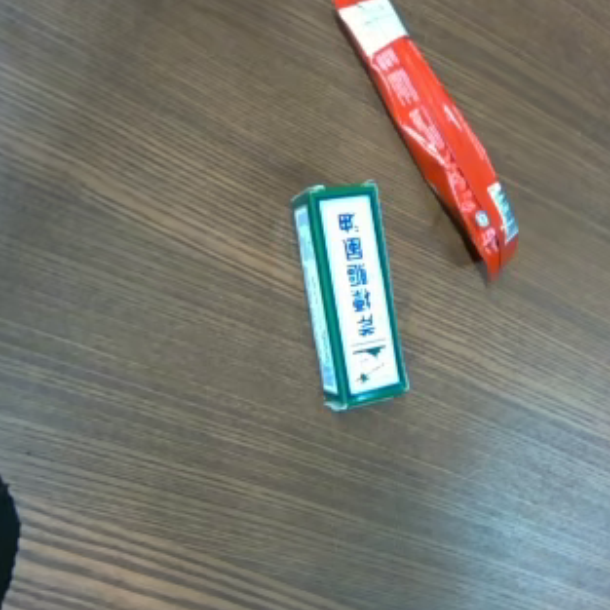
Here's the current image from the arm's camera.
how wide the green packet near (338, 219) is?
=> 1.4 inches
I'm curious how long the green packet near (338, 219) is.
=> 3.7 inches
